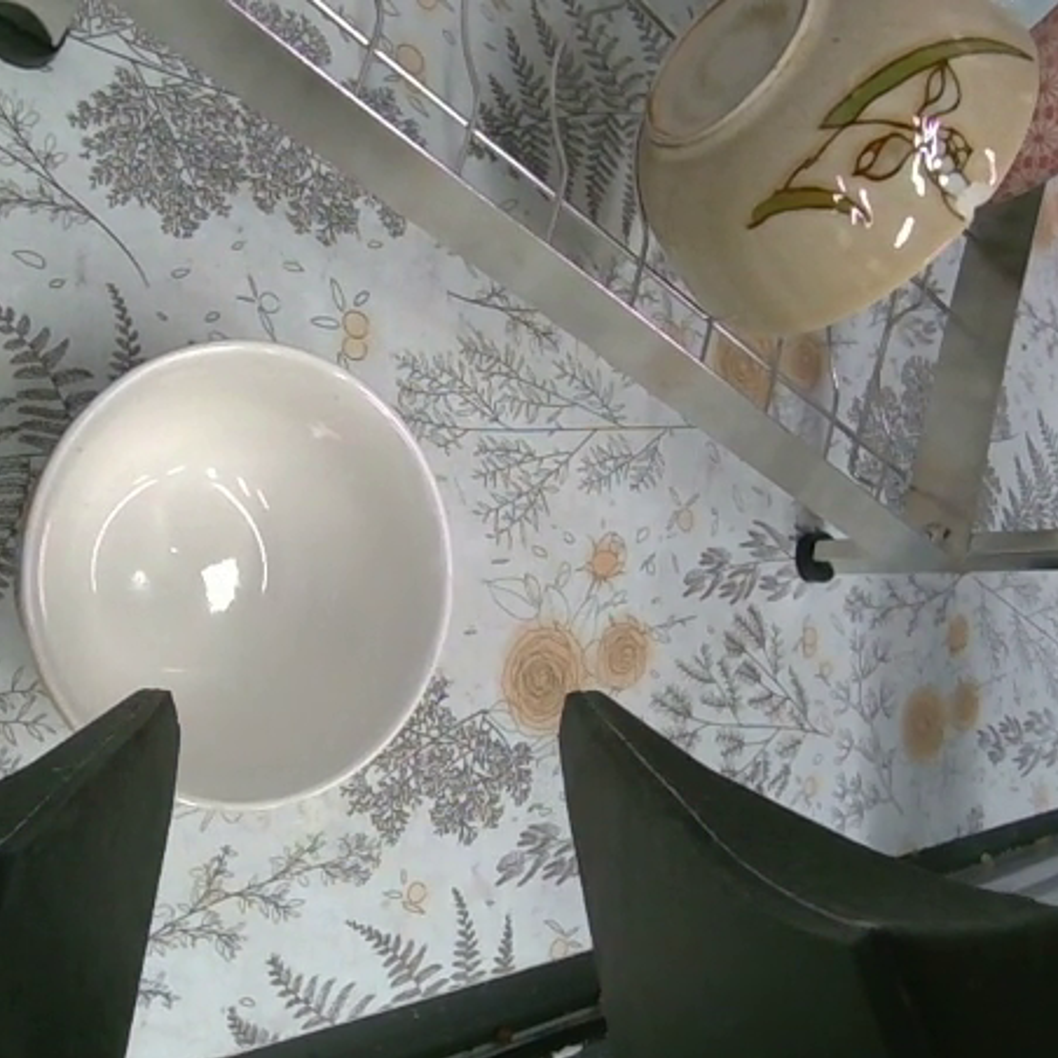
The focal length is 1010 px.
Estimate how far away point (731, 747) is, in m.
0.434
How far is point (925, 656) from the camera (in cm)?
51.5
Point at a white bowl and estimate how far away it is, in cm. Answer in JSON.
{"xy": [235, 579], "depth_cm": 30.7}
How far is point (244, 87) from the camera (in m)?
0.250
